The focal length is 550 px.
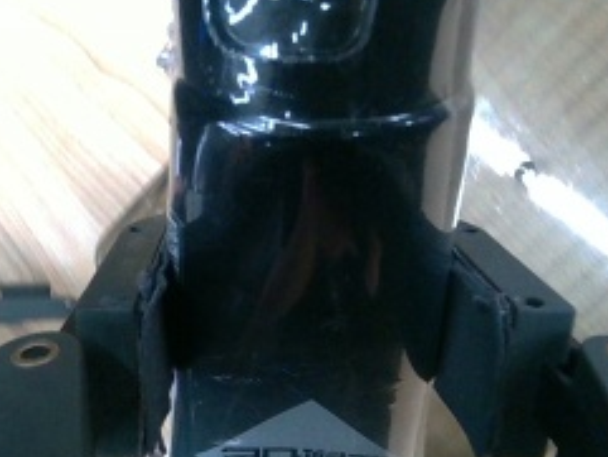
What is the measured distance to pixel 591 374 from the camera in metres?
0.066

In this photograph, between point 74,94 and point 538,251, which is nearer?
point 538,251

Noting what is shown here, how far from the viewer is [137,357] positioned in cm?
6.8

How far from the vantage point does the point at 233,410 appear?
7.7cm

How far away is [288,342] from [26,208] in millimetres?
254

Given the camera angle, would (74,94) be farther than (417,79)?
Yes

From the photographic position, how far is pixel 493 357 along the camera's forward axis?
0.243 feet

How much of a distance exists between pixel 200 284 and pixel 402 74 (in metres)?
0.037

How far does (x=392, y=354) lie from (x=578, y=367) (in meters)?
0.022

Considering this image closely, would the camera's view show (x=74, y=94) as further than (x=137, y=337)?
Yes

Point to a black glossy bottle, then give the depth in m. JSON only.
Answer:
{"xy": [311, 175], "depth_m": 0.066}

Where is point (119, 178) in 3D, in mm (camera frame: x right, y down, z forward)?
(-92, -25, 266)

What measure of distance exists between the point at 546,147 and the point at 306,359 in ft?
0.592

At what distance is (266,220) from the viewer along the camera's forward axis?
0.068m

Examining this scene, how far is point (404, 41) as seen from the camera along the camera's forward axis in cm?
6.3

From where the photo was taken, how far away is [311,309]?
7.2 cm

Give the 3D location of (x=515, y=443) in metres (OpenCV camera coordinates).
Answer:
(0.028, 0.029, 0.076)

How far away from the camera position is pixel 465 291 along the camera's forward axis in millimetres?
81
